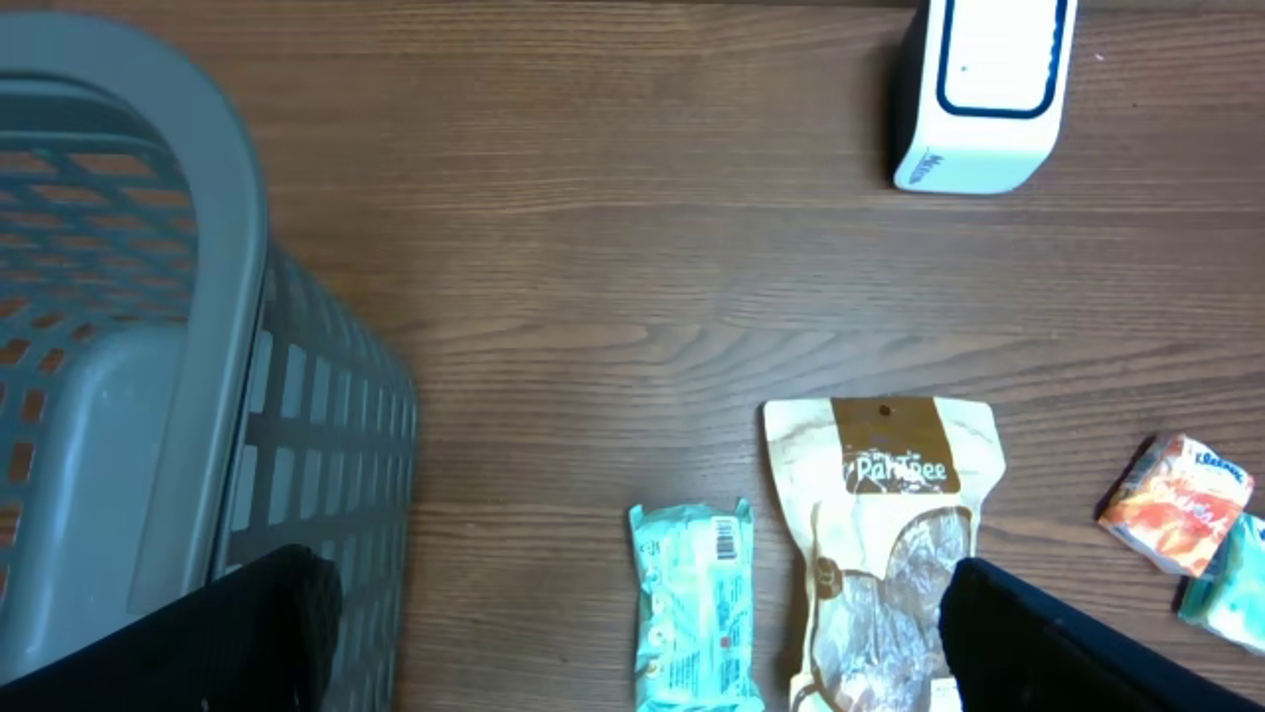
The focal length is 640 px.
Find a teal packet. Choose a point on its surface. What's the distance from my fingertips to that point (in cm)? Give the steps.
Where the fingertips would meet: pixel (629, 586), depth ≈ 9.5 cm
Teal packet: pixel (696, 606), depth ≈ 38.7 cm
Forward = object depth − fingertip depth = 38.7 − 9.5 = 29.2 cm
Right of the fingertips ≈ 3.8 cm
Down from the fingertips ≈ 11.5 cm
Straight-line distance = √(forward² + right² + down²) = √(29.2² + 3.8² + 11.5²) = 31.6 cm
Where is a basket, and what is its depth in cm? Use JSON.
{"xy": [198, 396], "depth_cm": 13.1}
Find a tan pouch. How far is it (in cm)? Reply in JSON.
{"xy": [884, 534], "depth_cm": 38.0}
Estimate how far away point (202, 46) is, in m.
0.48
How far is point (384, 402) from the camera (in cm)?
33.8
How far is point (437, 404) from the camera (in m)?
0.43
